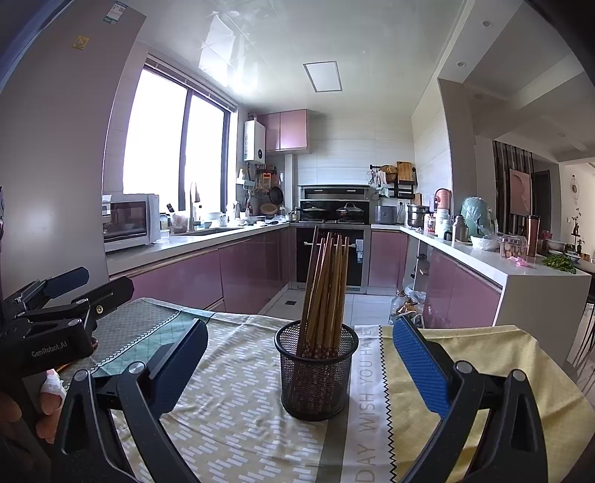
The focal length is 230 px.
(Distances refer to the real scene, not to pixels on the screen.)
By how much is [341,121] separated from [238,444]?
3.303m

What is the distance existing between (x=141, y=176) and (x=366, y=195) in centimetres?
249.8

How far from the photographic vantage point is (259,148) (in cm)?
259.0

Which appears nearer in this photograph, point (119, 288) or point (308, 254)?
point (119, 288)

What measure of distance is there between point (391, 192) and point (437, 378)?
9.814ft

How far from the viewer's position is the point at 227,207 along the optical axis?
2509 millimetres

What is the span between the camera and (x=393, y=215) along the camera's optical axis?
2417 mm

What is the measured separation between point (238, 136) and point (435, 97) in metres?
2.181

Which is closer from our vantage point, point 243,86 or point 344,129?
point 243,86

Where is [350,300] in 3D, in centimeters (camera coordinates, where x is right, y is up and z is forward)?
(54.8, -46.8, 239.2)

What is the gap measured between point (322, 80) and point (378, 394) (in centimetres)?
249.9

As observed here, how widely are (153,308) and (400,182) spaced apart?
9.638 ft

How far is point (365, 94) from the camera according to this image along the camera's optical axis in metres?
2.019

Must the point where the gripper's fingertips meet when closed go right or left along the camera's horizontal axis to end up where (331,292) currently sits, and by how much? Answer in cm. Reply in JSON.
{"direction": "right", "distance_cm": 3.8}

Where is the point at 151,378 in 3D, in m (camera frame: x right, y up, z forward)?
(-0.053, -0.044, 0.061)

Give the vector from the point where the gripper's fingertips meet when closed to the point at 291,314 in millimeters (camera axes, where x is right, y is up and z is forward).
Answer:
(-75, -496, 1970)

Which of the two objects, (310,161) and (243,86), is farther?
(310,161)

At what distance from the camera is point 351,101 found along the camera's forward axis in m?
2.232

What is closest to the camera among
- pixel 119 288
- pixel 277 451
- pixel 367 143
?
pixel 119 288

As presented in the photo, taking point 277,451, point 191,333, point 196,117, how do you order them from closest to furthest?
1. point 191,333
2. point 277,451
3. point 196,117

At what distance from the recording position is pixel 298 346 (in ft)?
0.836

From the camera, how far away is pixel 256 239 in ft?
6.006

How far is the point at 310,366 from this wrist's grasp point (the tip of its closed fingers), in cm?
9.5

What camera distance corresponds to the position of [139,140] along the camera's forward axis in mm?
1196

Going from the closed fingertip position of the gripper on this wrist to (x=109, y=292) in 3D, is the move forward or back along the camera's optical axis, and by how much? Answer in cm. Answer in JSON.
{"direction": "back", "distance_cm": 1.9}

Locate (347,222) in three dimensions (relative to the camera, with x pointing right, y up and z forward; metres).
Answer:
(0.534, 0.383, 2.475)

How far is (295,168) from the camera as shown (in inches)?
116.69
